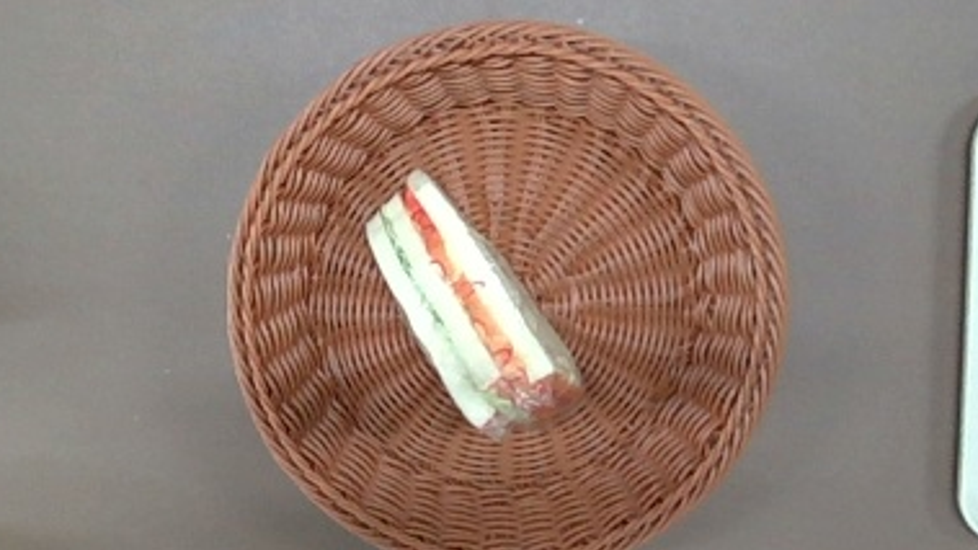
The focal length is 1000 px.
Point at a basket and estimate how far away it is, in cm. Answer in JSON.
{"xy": [625, 205], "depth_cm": 54.9}
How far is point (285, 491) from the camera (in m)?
0.610
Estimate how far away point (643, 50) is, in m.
0.543
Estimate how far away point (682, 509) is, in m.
0.547
